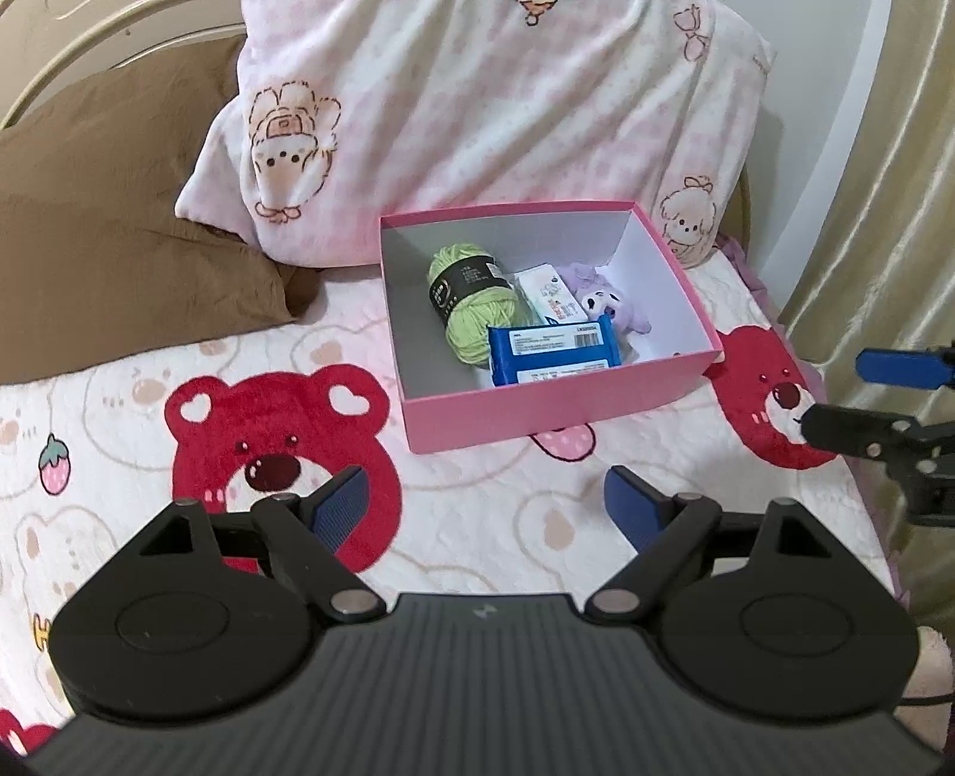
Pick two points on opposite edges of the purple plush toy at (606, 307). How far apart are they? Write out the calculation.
Real size ~ 10.6 cm
Opposite edges: (563, 267), (633, 331)
Size in pixels = sqrt((633 - 563)**2 + (331 - 267)**2) = 95 px
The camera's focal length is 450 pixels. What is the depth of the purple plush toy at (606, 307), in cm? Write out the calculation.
Distance = focal length * real size / size in pixels = 450 * 10.6 / 95 = 50.2 cm
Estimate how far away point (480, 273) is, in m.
0.417
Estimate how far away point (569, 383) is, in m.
0.335
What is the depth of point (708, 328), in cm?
37.2
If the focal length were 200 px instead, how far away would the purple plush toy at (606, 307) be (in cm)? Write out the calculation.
Distance = focal length * real size / size in pixels = 200 * 10.6 / 95 = 22.3 cm
